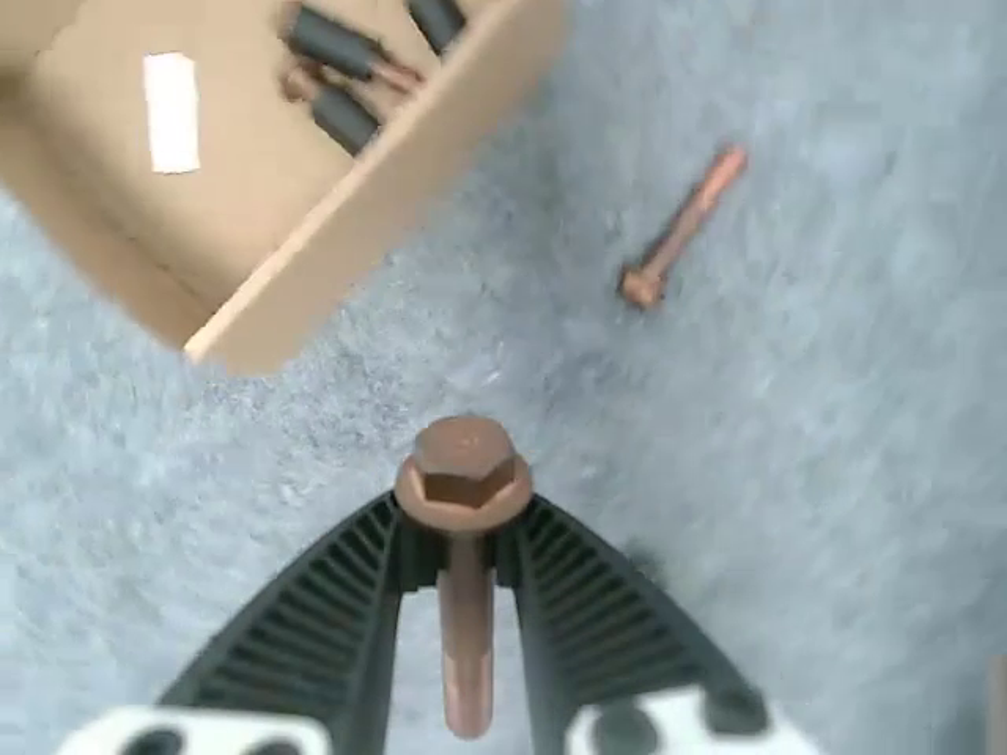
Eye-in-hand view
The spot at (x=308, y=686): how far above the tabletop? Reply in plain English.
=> The spot at (x=308, y=686) is 21.1 cm above the tabletop.
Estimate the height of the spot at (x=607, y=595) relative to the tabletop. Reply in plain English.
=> Measured up from the tabletop, the spot at (x=607, y=595) is at 19.3 cm.
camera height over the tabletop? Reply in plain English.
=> The camera is 29.3 cm above the tabletop.
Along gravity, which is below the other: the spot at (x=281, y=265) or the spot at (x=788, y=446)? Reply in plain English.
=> The one that's lower is the spot at (x=788, y=446).
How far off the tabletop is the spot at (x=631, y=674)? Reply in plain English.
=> The spot at (x=631, y=674) is 20.7 cm above the tabletop.
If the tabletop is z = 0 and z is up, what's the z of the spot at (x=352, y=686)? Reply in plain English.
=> Relative to the tabletop, the height of the spot at (x=352, y=686) is 21.1 cm.
